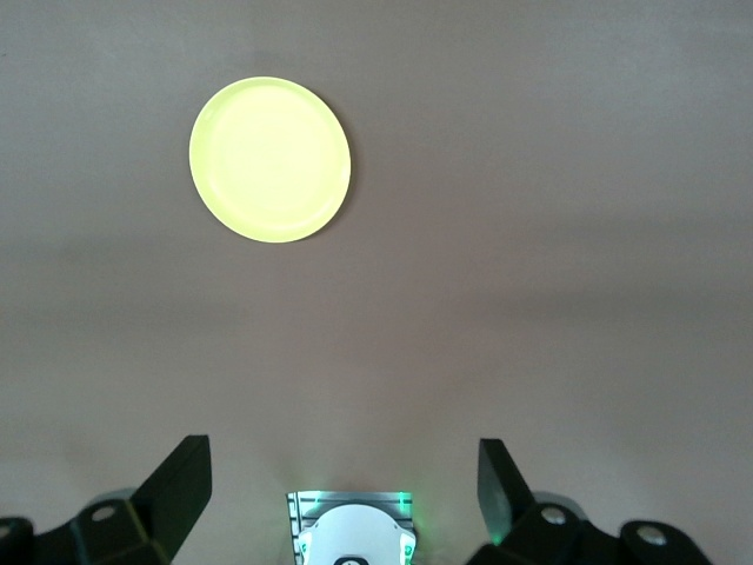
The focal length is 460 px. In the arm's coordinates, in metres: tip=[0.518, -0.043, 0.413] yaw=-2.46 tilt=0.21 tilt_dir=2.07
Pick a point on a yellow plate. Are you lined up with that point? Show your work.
Yellow plate: pixel (267, 152)
Where the gripper would land: (379, 224)
Gap right in the picture ≈ -0.130 m
Gap up in the picture ≈ 0.087 m
Picture right, in the arm's axes = (cos(yaw), sin(yaw)) = (cos(-2.46), sin(-2.46)) = (-0.777, -0.630)
Picture up, in the arm's axes = (-sin(yaw), cos(yaw)) = (0.630, -0.777)
Move = gap right * picture right + gap up * picture up = -0.130 * (-0.777, -0.630) + 0.087 * (0.630, -0.777) = (0.156, 0.014) m
Target = tip + move = (0.518, -0.043) + (0.156, 0.014) = (0.674, -0.029) m
Distance to move = sqrt(0.156^2 + 0.014^2) = 0.157 m
Lined up (within 0.02 m)? 0.157 >= 0.02, so no
